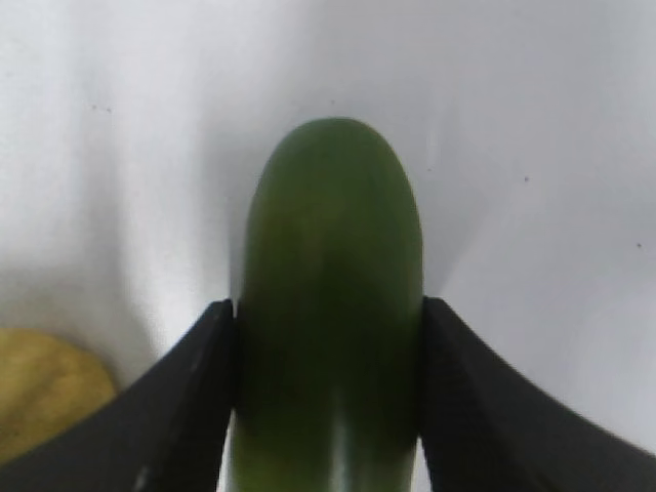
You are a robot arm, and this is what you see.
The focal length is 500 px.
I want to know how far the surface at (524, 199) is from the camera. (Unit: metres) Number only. 0.129
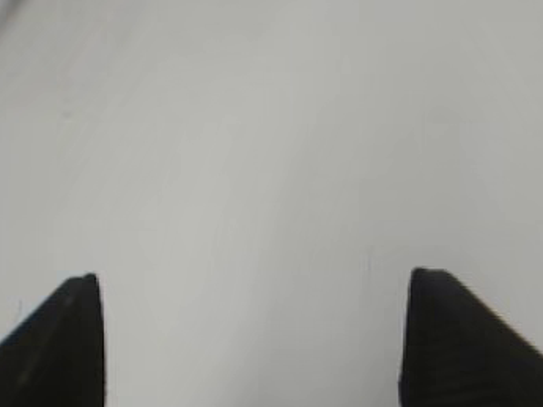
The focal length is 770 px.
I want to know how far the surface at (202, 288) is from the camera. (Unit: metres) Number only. 0.372
